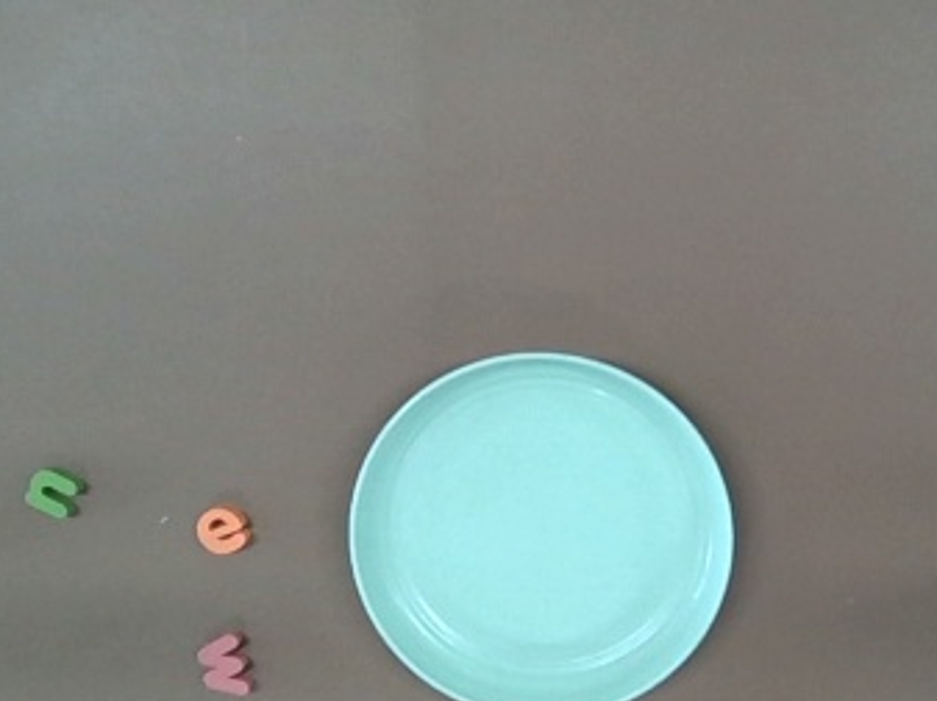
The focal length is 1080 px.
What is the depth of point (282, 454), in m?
0.576
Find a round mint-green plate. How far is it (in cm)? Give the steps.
Position in the image: (540, 538)
Endpoints: (348, 538), (735, 538)
Size in the image = 735 - 348 = 387 px
True size: about 20.0 cm
Depth = focal length * true size / size in the image = 1080 * 20.0 / 387 = 55.8 cm
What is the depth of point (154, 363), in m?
0.567
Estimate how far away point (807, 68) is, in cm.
52.8
